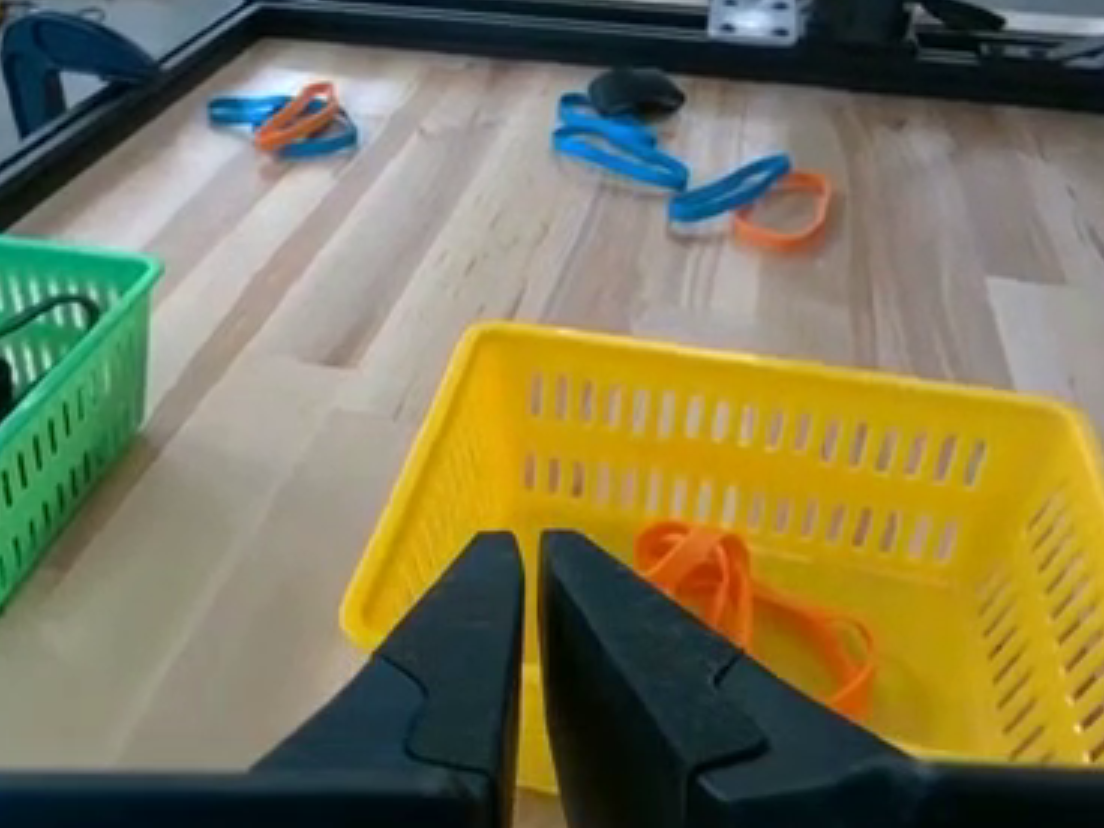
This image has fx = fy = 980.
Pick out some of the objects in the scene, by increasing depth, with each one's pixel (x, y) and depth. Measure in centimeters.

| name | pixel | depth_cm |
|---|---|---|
| orange strap | [703, 568] | 23.7 |
| orange strap | [745, 229] | 41.3 |
| blue strap | [742, 187] | 43.4 |
| blue strap | [643, 163] | 46.0 |
| orange strap | [295, 121] | 49.8 |
| black computer mouse | [640, 94] | 51.4 |
| blue strap | [574, 109] | 51.9 |
| blue chair | [37, 49] | 52.5 |

